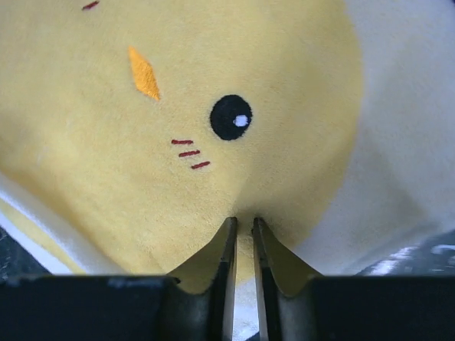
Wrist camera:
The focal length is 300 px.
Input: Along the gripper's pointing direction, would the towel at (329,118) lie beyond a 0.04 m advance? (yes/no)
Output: No.
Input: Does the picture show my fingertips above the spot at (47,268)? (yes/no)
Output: Yes.
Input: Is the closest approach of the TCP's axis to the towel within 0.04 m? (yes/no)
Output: No.
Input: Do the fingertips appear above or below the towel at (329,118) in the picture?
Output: Below.
